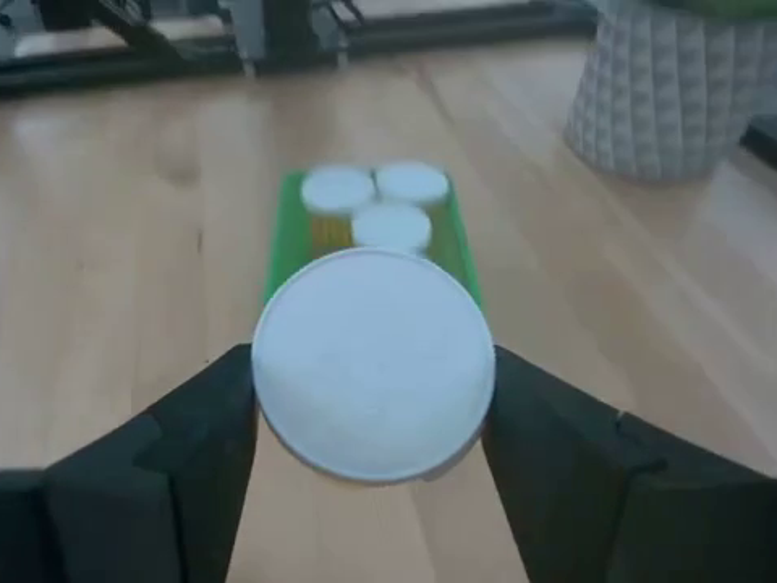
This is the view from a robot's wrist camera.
For someone behind the camera facing the same way, is the potted plant on their right-hand side?
1) yes 2) no
1
If this image is rotated 90 degrees counterclockwise, would the potted plant end up above or below the gripper?
1) above 2) below
1
Does reaching the white cap near (371, 350) with the camera take a longer move than reaching the potted plant?
1) no 2) yes
1
